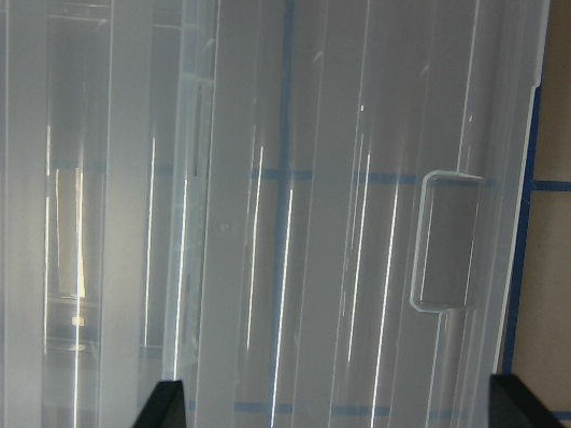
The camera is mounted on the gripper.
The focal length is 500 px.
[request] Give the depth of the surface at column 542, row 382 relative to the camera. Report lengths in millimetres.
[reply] 511
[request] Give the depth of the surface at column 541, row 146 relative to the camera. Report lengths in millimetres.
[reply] 475
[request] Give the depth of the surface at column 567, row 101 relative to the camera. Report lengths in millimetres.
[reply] 469
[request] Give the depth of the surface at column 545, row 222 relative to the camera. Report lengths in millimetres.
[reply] 486
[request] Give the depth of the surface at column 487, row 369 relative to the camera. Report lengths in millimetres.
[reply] 364
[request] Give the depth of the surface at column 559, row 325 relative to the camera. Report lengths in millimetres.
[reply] 502
